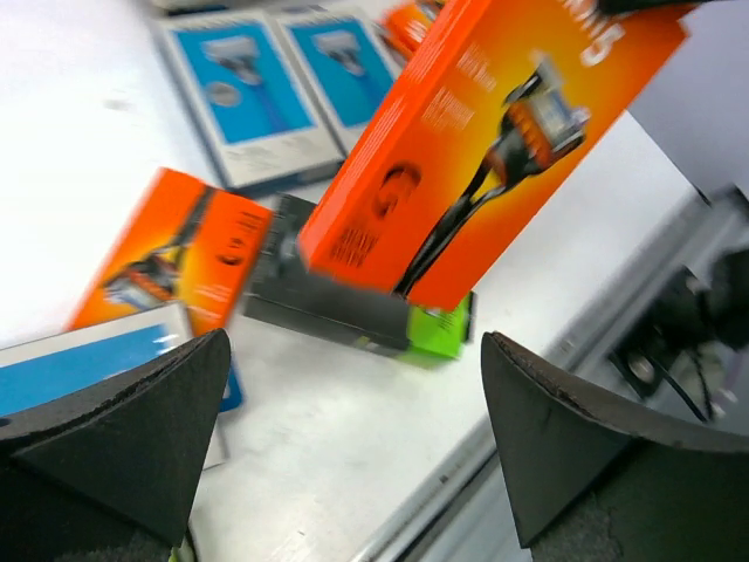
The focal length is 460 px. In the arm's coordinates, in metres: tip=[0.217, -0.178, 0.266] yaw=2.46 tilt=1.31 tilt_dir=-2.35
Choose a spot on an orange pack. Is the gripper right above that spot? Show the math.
Orange pack: pixel (513, 87)
Where the gripper would land: (266, 423)
Offset right in the picture ≈ 0.057 m
Offset up in the picture ≈ 0.107 m
Picture right, in the arm's axes = (cos(yaw), sin(yaw)) = (cos(2.46), sin(2.46)) = (-0.777, 0.630)
Picture up, in the arm's axes = (-sin(yaw), cos(yaw)) = (-0.630, -0.777)
Move = offset right × picture right + offset up × picture up = 0.057 × (-0.777, 0.630) + 0.107 × (-0.630, -0.777) = (-0.112, -0.047) m
New position = tip + move = (0.217, -0.178) + (-0.112, -0.047) = (0.105, -0.225) m
Length of the move = √((-0.112)² + (-0.047)²) = 0.121 m
Lined up (within 0.02 m)? 0.121 ≥ 0.02, so no
